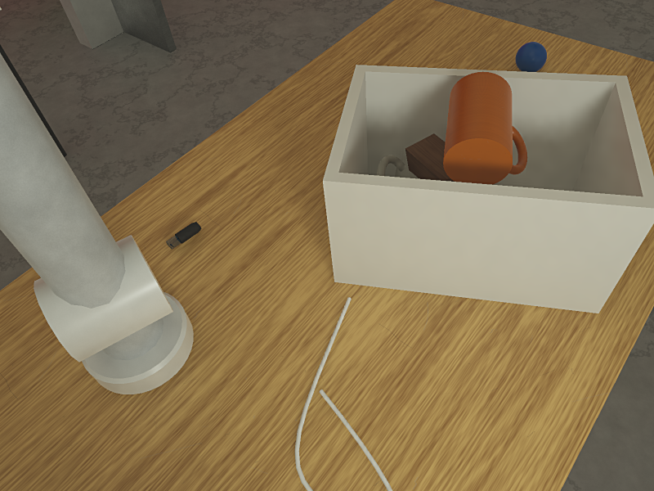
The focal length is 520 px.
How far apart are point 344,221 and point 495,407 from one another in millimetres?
242

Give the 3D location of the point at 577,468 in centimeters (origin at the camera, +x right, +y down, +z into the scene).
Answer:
(52.4, 46.6, 109.2)

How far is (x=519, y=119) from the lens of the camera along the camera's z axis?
62.5 centimetres

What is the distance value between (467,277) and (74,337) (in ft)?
1.31

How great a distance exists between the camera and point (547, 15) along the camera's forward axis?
7.317ft

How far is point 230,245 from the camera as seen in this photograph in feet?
2.25

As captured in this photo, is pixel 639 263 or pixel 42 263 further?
pixel 639 263

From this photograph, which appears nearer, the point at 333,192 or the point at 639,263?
the point at 333,192

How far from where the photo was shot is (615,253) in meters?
0.50

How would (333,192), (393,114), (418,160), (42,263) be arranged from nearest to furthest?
(42,263)
(333,192)
(418,160)
(393,114)

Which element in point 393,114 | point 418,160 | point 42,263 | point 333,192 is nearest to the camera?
point 42,263

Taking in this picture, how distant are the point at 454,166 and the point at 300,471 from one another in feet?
1.11

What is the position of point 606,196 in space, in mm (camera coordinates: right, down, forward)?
(248, -43, 464)

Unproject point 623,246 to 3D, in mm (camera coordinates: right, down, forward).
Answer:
(280, 1, 494)

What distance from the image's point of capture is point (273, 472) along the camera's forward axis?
0.50 meters

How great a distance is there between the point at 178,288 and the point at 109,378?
143 mm

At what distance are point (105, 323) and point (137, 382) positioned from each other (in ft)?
0.30

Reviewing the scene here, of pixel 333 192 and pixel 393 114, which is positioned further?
pixel 393 114

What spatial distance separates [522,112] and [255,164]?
0.38 m

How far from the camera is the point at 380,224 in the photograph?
1.764ft

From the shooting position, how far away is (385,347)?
0.58 m

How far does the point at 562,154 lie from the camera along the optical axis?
2.138 ft

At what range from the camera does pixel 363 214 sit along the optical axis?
0.53m
